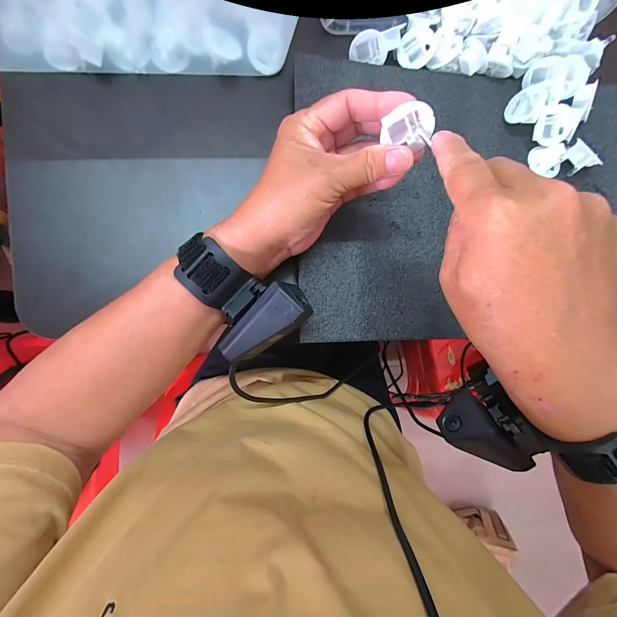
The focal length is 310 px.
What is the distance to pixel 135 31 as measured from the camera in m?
0.25

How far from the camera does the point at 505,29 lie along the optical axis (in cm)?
27.7

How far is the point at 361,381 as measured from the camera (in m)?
0.44

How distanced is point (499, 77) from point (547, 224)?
0.26m

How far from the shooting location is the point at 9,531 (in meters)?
0.15

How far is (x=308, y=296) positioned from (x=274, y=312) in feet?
0.18

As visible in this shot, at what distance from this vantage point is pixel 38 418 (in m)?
0.19

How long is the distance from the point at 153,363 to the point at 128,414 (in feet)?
0.15

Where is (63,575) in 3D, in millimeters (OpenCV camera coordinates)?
(-116, 126, 146)

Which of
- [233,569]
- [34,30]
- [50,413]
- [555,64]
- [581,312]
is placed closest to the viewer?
[581,312]

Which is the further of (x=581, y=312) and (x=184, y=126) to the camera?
(x=184, y=126)

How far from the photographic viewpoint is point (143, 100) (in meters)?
0.27

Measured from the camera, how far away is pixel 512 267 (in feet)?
0.46

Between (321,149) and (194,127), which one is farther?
(194,127)

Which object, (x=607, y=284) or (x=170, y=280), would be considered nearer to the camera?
(x=607, y=284)

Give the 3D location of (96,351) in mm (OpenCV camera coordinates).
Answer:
(-140, 29, 204)

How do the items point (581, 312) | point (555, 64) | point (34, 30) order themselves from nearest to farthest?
point (581, 312)
point (34, 30)
point (555, 64)

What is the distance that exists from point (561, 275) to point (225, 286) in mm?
182

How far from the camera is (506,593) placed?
8.02 inches

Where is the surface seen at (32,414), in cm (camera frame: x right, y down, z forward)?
(-17.2, 6.6, 19.3)

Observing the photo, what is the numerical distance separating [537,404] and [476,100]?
11.36 inches

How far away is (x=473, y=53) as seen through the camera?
11.24 inches

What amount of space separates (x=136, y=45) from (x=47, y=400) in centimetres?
28.4
